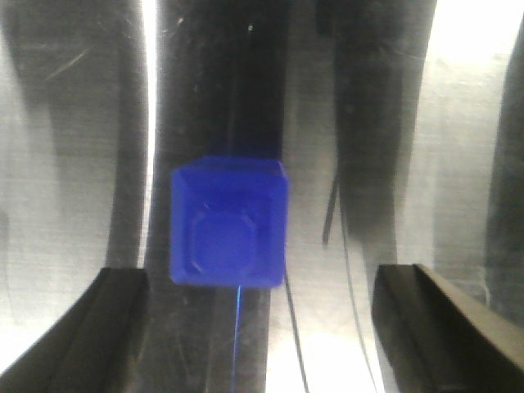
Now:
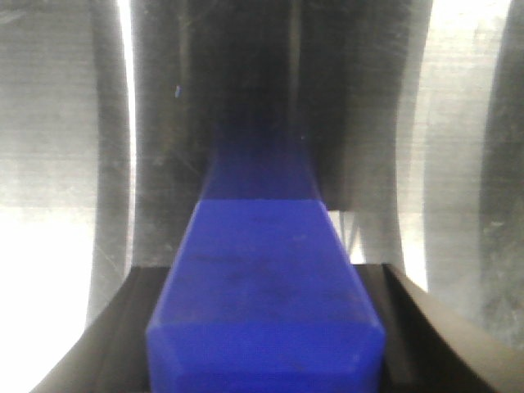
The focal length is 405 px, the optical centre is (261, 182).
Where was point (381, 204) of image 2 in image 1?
[317, 162]
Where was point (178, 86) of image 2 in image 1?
[194, 84]
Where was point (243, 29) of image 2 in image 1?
[233, 52]
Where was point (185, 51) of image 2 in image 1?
[200, 64]
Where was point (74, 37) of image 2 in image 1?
[138, 54]
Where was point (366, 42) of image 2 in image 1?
[304, 62]
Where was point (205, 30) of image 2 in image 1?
[212, 53]
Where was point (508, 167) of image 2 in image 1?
[396, 140]
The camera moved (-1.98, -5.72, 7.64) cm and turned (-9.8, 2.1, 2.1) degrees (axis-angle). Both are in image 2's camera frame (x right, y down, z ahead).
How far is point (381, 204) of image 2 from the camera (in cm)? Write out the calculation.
In image 1: (317, 162)
Lens distortion: small
With the camera's turn undone = (317, 162) rotated by (9.8, -2.1, -2.1) degrees = (301, 90)
Disparity in y = 90 - 204 = -114 px
Pixels from centre = 90 - 182 = -92 px
Depth = (focal length * move down - pixels from centre * move ahead) / disparity = (405 * (-5.72) - (-92) * 7.64) / (-114) = (-2316.6 - (-702.88)) / (-114) = -1613.72 / (-114) = 14.2 cm
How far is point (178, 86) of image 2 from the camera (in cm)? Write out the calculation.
In image 1: (194, 84)
Lens distortion: small
With the camera's turn undone = (194, 84) rotated by (9.8, -2.1, -2.1) degrees = (169, 9)
Disparity in y = 9 - 86 = -77 px
Pixels from centre = 9 - 182 = -173 px
Depth = (focal length * move down - pixels from centre * move ahead) / disparity = (405 * (-5.72) - (-173) * 7.64) / (-77) = (-2316.6 - (-1321.72)) / (-77) = -994.88 / (-77) = 12.9 cm
